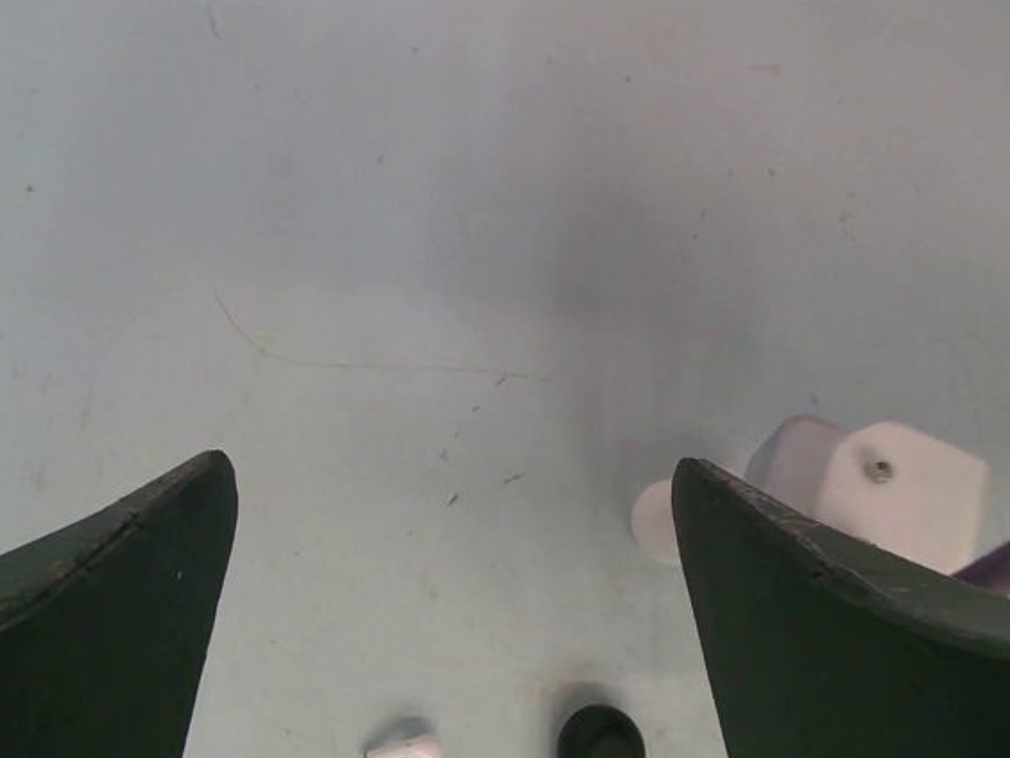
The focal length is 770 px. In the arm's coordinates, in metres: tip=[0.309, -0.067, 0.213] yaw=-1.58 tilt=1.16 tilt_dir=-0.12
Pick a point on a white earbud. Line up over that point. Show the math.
White earbud: at (419, 749)
Where the gripper would land: (342, 542)
Gap right in the picture: about 0.035 m
Gap up in the picture: about -0.085 m
Picture right, in the arm's axes = (cos(yaw), sin(yaw)) = (cos(-1.58), sin(-1.58)) = (-0.009, -1.000)
Picture up, in the arm's axes = (-sin(yaw), cos(yaw)) = (1.000, -0.009)
Move = gap right * picture right + gap up * picture up = 0.035 * (-0.009, -1.000) + (-0.085) * (1.000, -0.009) = (-0.085, -0.034) m
Target = tip + move = (0.309, -0.067) + (-0.085, -0.034) = (0.224, -0.101) m
Length of the move = sqrt((-0.085)^2 + (-0.034)^2) = 0.092 m
Lined up already (within 0.02 m)? 0.092 >= 0.02, so no
